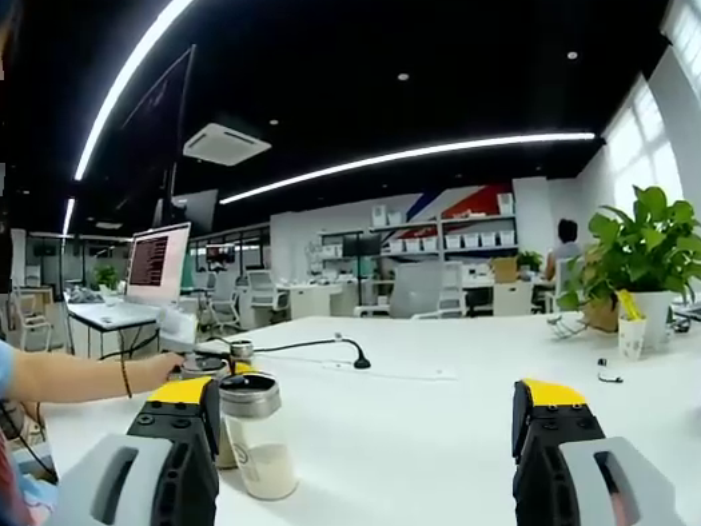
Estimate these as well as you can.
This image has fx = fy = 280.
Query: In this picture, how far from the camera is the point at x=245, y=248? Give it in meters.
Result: It's roughly 5.37 m from the lens.
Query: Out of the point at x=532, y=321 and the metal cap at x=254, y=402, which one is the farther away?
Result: The point at x=532, y=321 lies farther out.
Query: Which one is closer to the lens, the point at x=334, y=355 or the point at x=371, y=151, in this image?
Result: The point at x=334, y=355, I think.
